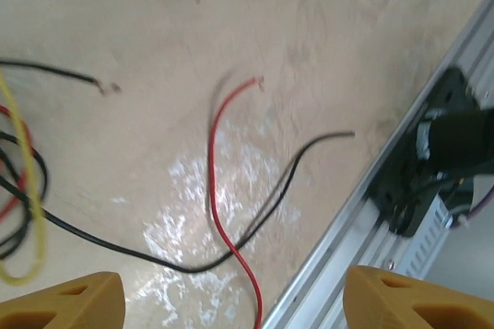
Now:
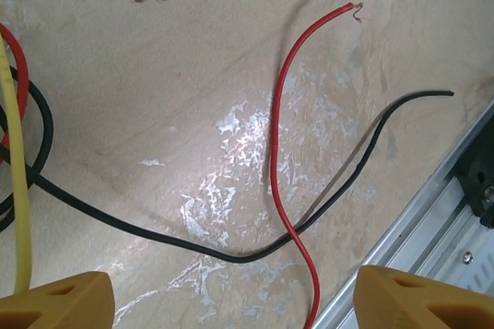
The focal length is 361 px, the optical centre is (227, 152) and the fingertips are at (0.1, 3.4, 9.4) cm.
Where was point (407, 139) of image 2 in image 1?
[322, 171]
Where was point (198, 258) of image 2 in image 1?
[159, 271]
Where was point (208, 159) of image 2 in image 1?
[162, 195]
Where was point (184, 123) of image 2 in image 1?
[142, 170]
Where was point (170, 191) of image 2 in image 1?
[134, 220]
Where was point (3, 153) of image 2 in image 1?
[18, 194]
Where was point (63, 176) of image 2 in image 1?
[56, 212]
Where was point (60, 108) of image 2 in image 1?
[53, 165]
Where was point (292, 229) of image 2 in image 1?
[233, 247]
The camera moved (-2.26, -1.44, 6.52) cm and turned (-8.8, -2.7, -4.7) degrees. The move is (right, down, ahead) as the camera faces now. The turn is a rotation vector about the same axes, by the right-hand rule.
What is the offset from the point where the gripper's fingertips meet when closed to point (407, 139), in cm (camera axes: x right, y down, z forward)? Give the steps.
Same point in image 1: (322, 171)
Lens distortion: small
Without the rotation = (322, 171) rotated by (8.8, 2.7, 4.7) degrees = (341, 124)
Parallax in x = 341 - 407 = -66 px
Pixels from centre = 341 - 227 = 114 px
Depth = (focal length * move right - pixels from centre * move ahead) / parallax = (361 * (-2.26) - 114 * 6.52) / (-66) = (-815.86 - 743.28) / (-66) = -1559.14 / (-66) = 23.6 cm
Right of the camera = (x - centre x) * depth / focal length = (407 - 227) * 23.6 / 361 = 11.8 cm
Down from the camera = (y - centre y) * depth / focal length = (139 - 152) * 23.6 / 361 = -0.8 cm
Offset = (right, down, depth) - fingertips = (11.8, -0.8, 23.6) - (0.1, 3.4, 9.4) = (11.7, -4.2, 14.2) cm
Is that point where the fingertips would close? no
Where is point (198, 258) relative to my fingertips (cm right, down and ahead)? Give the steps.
Same point in image 1: (159, 271)
Lens distortion: small
Without the rotation = (159, 271) rotated by (8.8, 2.7, 4.7) degrees = (172, 206)
Parallax in y = 206 - 258 = -52 px
Pixels from centre = 206 - 152 = 54 px
Depth = (focal length * move down - pixels from centre * move ahead) / parallax = (361 * (-1.44) - 54 * 6.52) / (-52) = (-519.84 - 352.08) / (-52) = -871.92 / (-52) = 16.8 cm
Right of the camera = (x - centre x) * depth / focal length = (198 - 227) * 16.8 / 361 = -1.3 cm
Down from the camera = (y - centre y) * depth / focal length = (258 - 152) * 16.8 / 361 = 4.9 cm
Offset = (right, down, depth) - fingertips = (-1.3, 4.9, 16.8) - (0.1, 3.4, 9.4) = (-1.4, 1.5, 7.4) cm
Is that point where the fingertips would close? no
